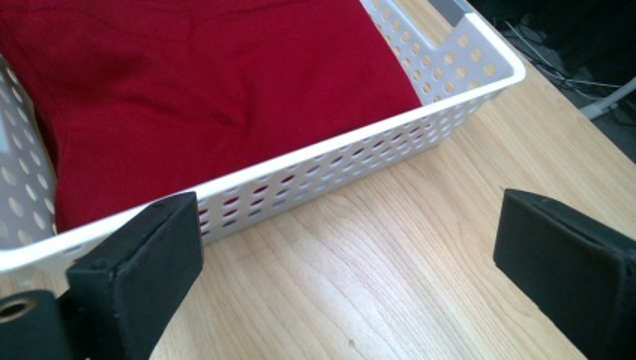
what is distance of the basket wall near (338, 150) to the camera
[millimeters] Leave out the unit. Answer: 149
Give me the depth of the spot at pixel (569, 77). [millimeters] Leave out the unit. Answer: 1671
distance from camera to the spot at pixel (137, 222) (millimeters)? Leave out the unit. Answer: 70
